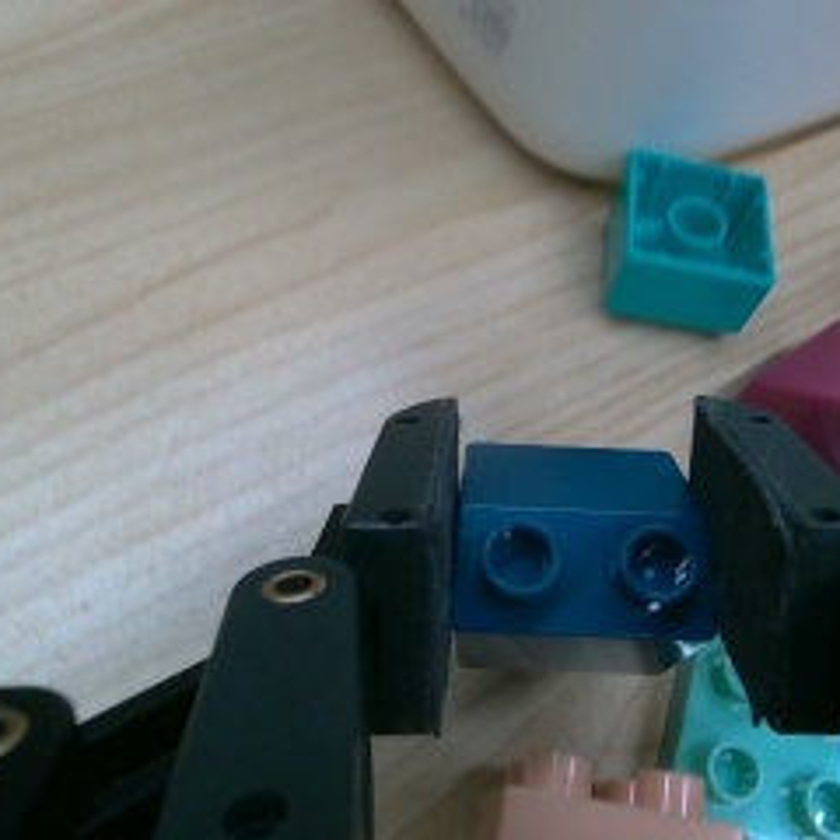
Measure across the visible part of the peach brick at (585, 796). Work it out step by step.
Actual span ≈ 2.8 cm
Opposite edges: (491, 796), (701, 796)
Span in pixels = 701 - 491 = 210 px
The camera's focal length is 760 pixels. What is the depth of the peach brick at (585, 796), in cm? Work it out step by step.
Depth = focal length × actual span / span in pixels = 760 × 2.8 / 210 = 10.1 cm
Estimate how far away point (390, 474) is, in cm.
8.5
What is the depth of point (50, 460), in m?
0.138
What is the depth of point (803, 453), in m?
0.088
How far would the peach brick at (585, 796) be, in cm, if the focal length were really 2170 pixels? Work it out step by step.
Depth = focal length × actual span / span in pixels = 2170 × 2.8 / 210 = 28.9 cm
